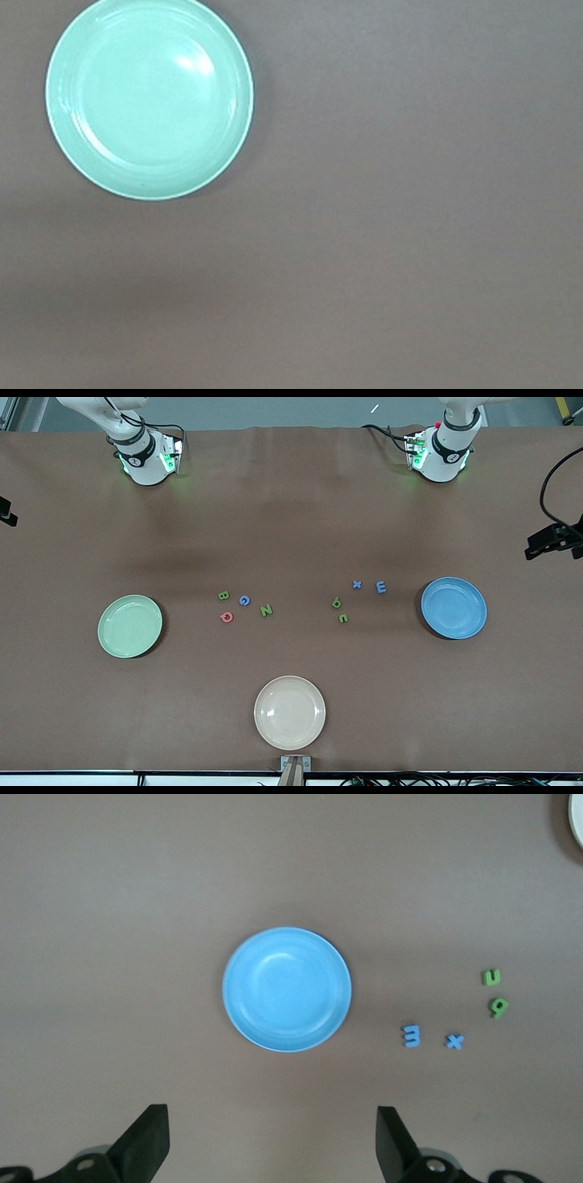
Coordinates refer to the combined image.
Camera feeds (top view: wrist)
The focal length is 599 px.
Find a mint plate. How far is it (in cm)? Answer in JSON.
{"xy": [150, 93], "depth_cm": 58.9}
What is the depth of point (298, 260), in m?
0.620
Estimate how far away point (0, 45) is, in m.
0.587
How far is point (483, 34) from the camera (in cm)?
57.6
